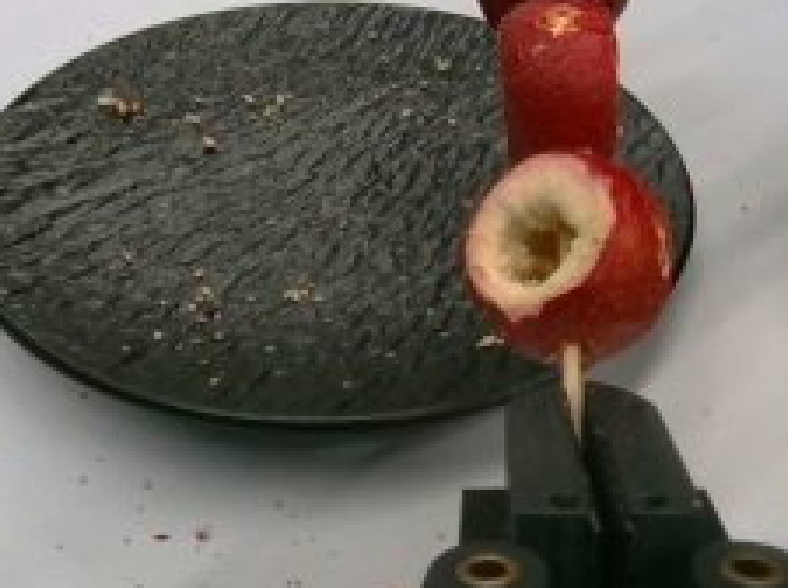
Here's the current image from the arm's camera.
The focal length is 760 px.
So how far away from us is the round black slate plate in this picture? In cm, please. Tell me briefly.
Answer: 21.5 centimeters.
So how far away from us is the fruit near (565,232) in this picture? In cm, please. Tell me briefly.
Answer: 9.5 centimeters.
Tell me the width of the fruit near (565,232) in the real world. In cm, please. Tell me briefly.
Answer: 2.7 centimeters, roughly.
